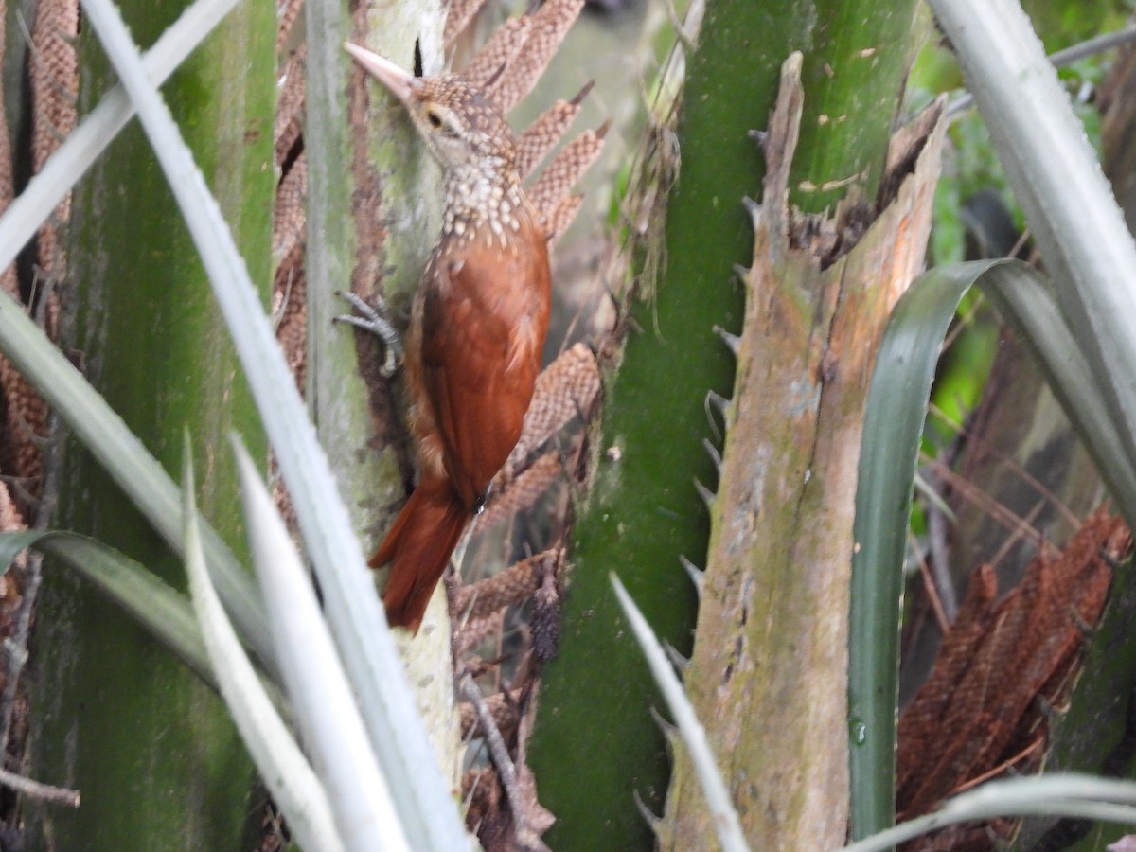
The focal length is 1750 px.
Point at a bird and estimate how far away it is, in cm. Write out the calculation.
Position in the image: (464, 329)
Edges: (414, 630), (477, 89)
Span in pixels = sqrt((477 - 414)^2 + (630 - 89)^2) = 545 px
Real span ≈ 17.5 cm
Depth = focal length * real span / span in pixels = 1750 * 17.5 / 545 = 56.2 cm
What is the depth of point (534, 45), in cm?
64.2
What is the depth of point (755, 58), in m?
0.487
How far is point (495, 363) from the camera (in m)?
0.573
